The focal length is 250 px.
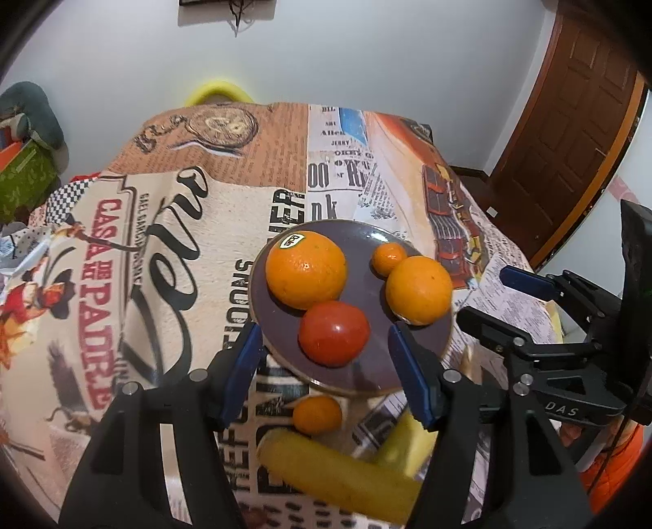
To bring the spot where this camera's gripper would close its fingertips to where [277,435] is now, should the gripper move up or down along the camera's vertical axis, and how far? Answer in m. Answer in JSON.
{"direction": "down", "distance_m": 0.075}

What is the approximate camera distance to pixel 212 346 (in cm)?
17.9

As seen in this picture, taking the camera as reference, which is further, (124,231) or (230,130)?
(230,130)

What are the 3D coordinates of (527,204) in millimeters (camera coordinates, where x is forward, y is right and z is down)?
(1474, 1596, -460)

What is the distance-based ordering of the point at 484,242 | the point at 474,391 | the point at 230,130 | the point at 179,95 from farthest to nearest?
the point at 179,95, the point at 230,130, the point at 484,242, the point at 474,391

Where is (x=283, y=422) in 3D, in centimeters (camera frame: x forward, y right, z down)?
(15.5, -3.2, 11.8)

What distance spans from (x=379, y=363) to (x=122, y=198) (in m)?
0.352

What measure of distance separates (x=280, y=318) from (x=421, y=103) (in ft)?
5.043

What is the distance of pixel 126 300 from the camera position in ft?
0.586

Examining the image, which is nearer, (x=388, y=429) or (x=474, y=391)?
(x=474, y=391)

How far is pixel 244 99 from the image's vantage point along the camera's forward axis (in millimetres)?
928

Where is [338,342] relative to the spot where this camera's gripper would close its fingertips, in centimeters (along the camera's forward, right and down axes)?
(2.8, 0.8, 1.8)

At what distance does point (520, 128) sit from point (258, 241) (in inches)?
86.28

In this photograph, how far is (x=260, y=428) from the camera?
0.485ft

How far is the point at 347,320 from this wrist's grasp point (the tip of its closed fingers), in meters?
0.037

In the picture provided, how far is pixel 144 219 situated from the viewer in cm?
23.1

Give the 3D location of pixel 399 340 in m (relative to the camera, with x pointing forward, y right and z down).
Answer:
(0.101, 0.031, 0.034)

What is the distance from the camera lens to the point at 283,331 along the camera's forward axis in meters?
0.188

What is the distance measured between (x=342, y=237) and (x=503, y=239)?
11.14 inches

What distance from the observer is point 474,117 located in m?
1.349

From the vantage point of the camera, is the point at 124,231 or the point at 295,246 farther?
the point at 124,231

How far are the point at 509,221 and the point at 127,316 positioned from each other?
7.053 ft

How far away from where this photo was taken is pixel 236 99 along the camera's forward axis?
0.909 metres

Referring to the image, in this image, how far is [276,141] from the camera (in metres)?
0.370

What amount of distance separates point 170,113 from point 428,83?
4.556 feet

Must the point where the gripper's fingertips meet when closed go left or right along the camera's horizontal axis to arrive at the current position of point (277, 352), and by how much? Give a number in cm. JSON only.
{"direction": "left", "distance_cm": 3.4}

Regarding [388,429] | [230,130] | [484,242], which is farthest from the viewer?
[230,130]
